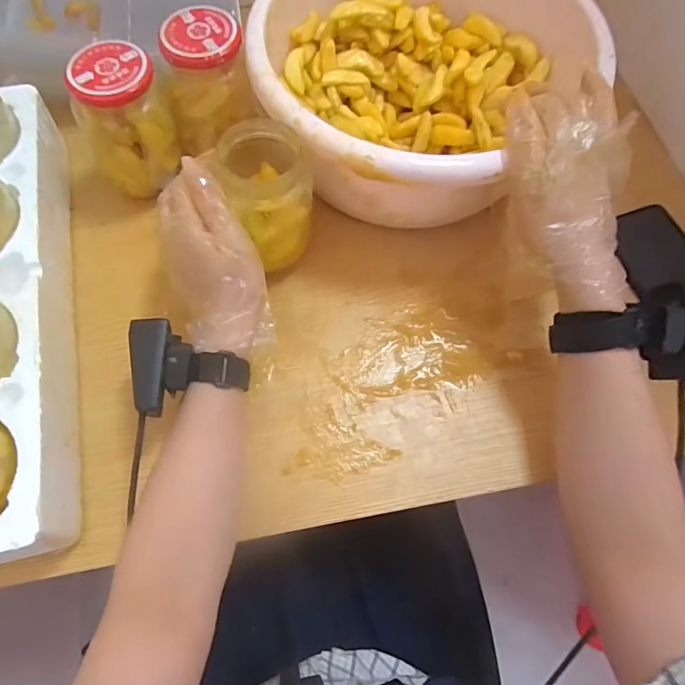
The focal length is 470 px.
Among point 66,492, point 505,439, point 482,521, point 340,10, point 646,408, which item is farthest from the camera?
point 482,521

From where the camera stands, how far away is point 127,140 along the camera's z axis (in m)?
0.41

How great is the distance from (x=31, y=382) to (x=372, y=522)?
0.37m

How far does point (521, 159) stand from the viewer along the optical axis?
0.36m

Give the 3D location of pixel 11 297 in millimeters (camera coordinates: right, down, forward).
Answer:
(-254, -34, 339)

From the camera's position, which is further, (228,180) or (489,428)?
(489,428)

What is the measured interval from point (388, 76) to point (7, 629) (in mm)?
748

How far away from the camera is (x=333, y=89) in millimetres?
495

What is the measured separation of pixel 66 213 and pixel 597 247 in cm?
45.4

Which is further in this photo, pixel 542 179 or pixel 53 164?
pixel 53 164

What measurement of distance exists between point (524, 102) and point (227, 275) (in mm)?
246

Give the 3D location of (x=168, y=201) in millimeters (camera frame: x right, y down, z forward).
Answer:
(-137, -109, 366)

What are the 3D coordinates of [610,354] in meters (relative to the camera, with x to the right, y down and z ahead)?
(0.186, 0.011, 0.362)

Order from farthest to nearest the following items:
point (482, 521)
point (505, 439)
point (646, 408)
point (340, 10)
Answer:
point (482, 521) > point (340, 10) > point (505, 439) > point (646, 408)

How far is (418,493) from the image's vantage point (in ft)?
1.26

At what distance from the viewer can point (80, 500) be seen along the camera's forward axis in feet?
1.12

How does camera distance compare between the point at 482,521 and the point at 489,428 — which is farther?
the point at 482,521

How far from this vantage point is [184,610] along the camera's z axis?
27.1 cm

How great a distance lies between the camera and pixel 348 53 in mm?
501

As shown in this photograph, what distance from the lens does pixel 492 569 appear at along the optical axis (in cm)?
104.0

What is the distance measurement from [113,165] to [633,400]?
464 mm

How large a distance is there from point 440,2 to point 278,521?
539 mm

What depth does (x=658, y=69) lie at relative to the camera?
22.22 inches
